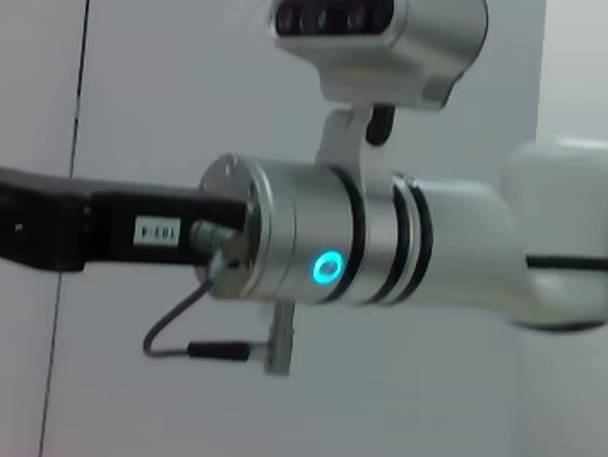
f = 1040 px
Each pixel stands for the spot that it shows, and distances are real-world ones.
So how far is the spot at pixel [547, 394] from the spot at pixel [482, 370]? Answer in a sentence.
distance from the spot at pixel [547, 394] to the spot at pixel [482, 370] is roughly 165.3 centimetres
What depth would a depth sensor at the camera report for the spot at pixel [59, 432]? Answer in a sentence.
The camera sees the spot at pixel [59, 432] at a depth of 89.7 centimetres.
The spot at pixel [547, 394] — depth? Answer in a sentence.
From the lens, the spot at pixel [547, 394] is about 243.5 centimetres away.
Say whether the spot at pixel [482, 370] is located less than 120 centimetres from the camera that shot this. Return a boolean.
true
What's the spatial distance between the spot at pixel [11, 53] and the spot at pixel [247, 5]? Answer in a sentence.
A straight line from the spot at pixel [11, 53] to the spot at pixel [247, 5] would be 21.4 centimetres long.
How far apart are the spot at pixel [298, 156] and the spot at pixel [422, 382] in real space, point to point? Answer in a sentence.
Going straight from the spot at pixel [298, 156] to the spot at pixel [422, 382] covers 21.8 centimetres.
